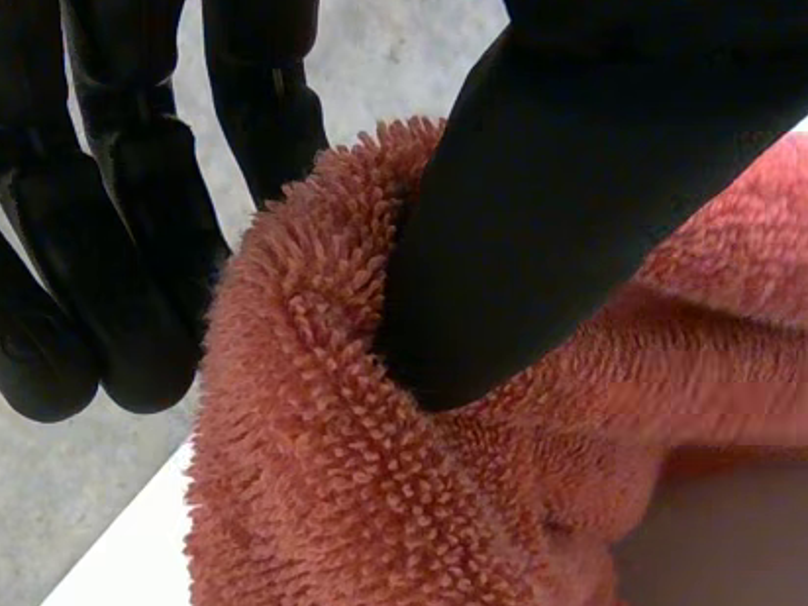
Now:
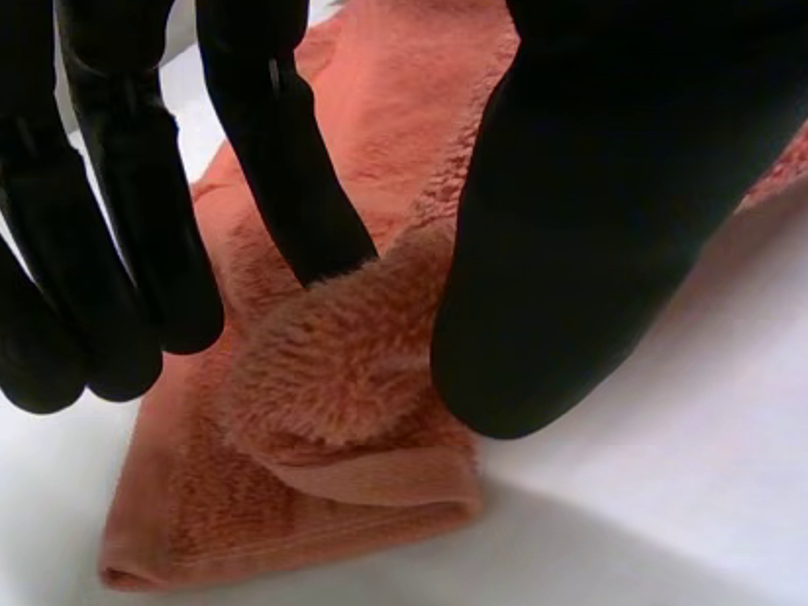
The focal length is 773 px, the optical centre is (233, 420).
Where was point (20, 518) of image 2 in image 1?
out of view
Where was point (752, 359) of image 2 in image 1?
out of view
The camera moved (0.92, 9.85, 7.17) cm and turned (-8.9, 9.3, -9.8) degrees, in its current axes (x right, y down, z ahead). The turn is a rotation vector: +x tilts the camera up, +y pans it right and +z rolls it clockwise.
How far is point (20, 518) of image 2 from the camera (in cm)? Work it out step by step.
In image 1: out of view, so can't triangulate
Depth by eye ≈ 20.9 cm
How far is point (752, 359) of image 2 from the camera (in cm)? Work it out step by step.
In image 1: out of view, so can't triangulate
Depth by eye ≈ 13.7 cm
